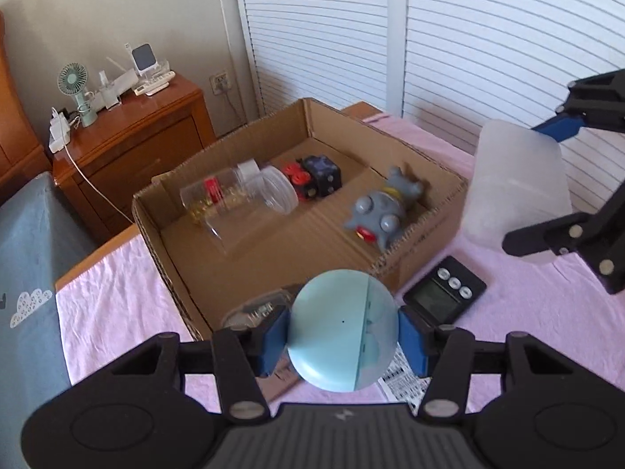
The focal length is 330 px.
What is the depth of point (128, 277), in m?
0.319
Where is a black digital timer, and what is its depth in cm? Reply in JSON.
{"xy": [446, 291], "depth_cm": 28.6}
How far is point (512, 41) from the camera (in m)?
0.417
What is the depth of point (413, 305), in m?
0.280
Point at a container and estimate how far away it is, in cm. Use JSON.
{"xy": [512, 189], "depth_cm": 15.5}
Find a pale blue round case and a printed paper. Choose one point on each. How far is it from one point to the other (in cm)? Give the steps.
Pale blue round case: at (343, 331), depth ≈ 13.4 cm
Printed paper: at (401, 380), depth ≈ 23.5 cm
Offset in the image plane ≈ 8.5 cm
Depth offset = 23.5 − 13.4 = 10.1 cm
Distance = √(offset in the image plane² + depth offset²) = √(8.5² + 10.1²) = 13.2 cm
